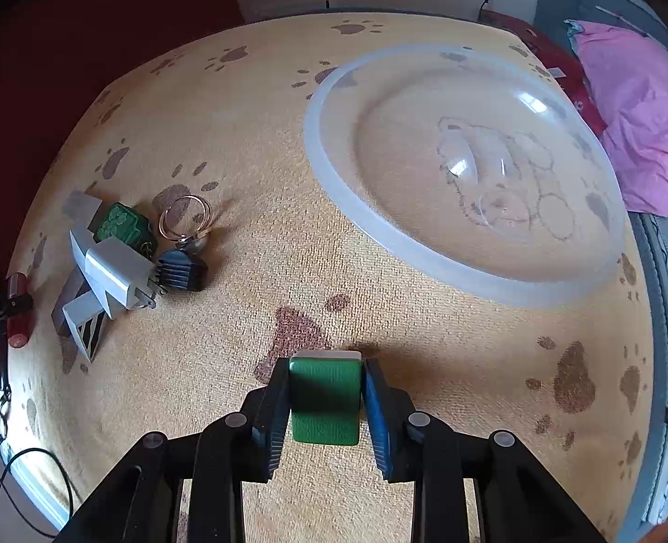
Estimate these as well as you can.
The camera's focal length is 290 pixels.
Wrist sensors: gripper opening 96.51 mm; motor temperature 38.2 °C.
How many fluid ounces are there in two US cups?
16 US fluid ounces
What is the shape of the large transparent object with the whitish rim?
It is round, like a shallow dome or lid.
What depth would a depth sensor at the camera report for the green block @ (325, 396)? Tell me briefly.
It's roughly 4.2 in from the lens.
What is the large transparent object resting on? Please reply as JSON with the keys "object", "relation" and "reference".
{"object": "large transparent object", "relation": "on", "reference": "tan fabric with brown paw prints"}
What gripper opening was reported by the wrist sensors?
96.51 mm
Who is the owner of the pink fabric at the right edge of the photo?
The photo cannot show that.
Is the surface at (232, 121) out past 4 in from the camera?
Yep.
